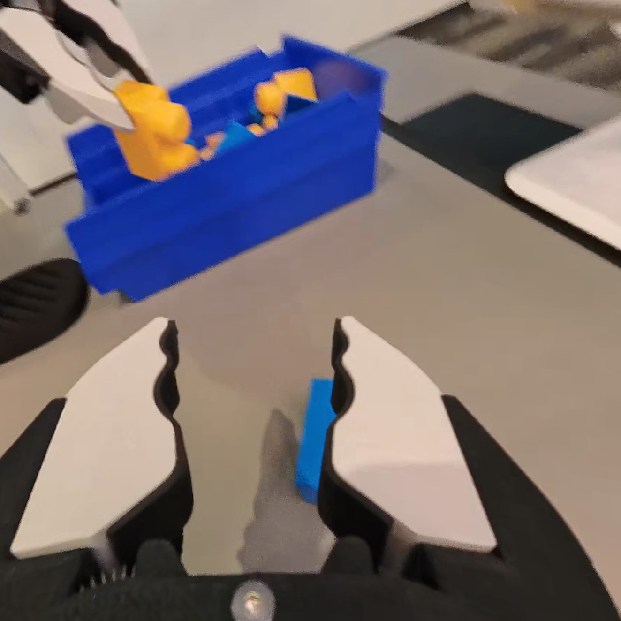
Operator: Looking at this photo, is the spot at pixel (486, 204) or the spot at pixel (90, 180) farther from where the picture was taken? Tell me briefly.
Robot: The farther one is the spot at pixel (90, 180).
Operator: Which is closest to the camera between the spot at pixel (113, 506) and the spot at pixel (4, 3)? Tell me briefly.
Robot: The spot at pixel (113, 506) is the nearer one.
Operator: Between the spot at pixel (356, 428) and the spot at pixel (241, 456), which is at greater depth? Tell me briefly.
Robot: Probably the spot at pixel (241, 456).
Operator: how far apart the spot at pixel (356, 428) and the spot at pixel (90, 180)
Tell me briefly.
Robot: roughly 0.48 m
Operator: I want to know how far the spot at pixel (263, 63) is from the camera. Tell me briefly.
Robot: The spot at pixel (263, 63) sits about 0.46 m away.
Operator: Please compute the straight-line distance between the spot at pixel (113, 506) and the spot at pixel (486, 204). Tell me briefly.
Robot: I'd say 0.37 m.
